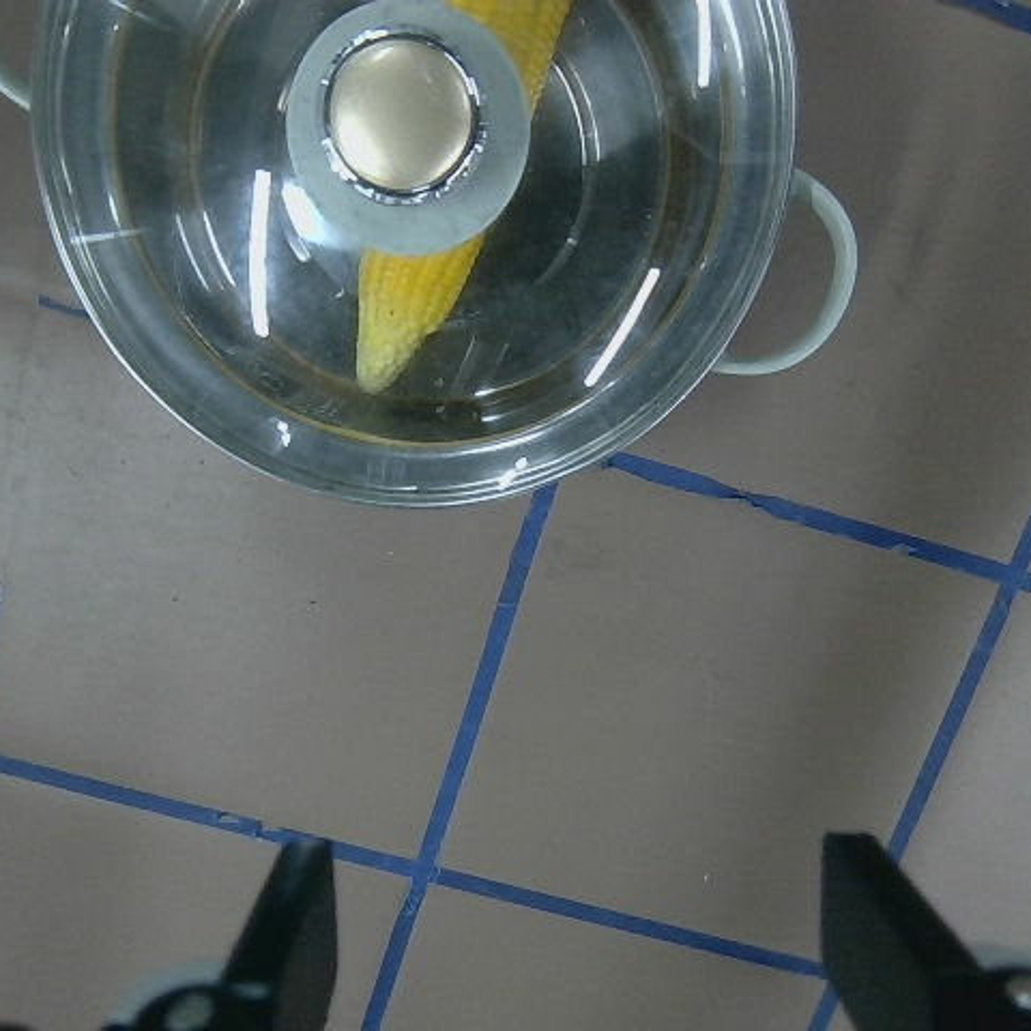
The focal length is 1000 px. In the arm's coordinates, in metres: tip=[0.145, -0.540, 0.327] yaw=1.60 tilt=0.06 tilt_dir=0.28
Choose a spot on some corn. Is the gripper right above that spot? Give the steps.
Corn: pixel (407, 295)
Spot straight below the gripper: (515, 517)
Gap right in the picture ≈ -0.041 m
Gap up in the picture ≈ 0.102 m
Picture right, in the arm's axes = (cos(yaw), sin(yaw)) = (cos(1.60), sin(1.60)) = (-0.029, 1.000)
Picture up, in the arm's axes = (-sin(yaw), cos(yaw)) = (-1.000, -0.029)
Move = gap right × picture right + gap up × picture up = -0.041 × (-0.029, 1.000) + 0.102 × (-1.000, -0.029) = (-0.101, -0.044) m
Target = tip + move = (0.145, -0.540) + (-0.101, -0.044) = (0.044, -0.584) m
Length of the move = √((-0.101)² + (-0.044)²) = 0.110 m
Lined up (within 0.02 m)? 0.110 ≥ 0.02, so no
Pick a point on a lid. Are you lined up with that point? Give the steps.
Lid: pixel (422, 248)
Spot straight below the gripper: (515, 517)
Gap right in the picture ≈ -0.030 m
Gap up in the picture ≈ 0.112 m
Picture right, in the arm's axes = (cos(yaw), sin(yaw)) = (cos(1.60), sin(1.60)) = (-0.029, 1.000)
Picture up, in the arm's axes = (-sin(yaw), cos(yaw)) = (-1.000, -0.029)
Move = gap right × picture right + gap up × picture up = -0.030 × (-0.029, 1.000) + 0.112 × (-1.000, -0.029) = (-0.111, -0.033) m
Target = tip + move = (0.145, -0.540) + (-0.111, -0.033) = (0.034, -0.573) m
Length of the move = √((-0.111)² + (-0.033)²) = 0.116 m
Lined up (within 0.02 m)? 0.116 ≥ 0.02, so no
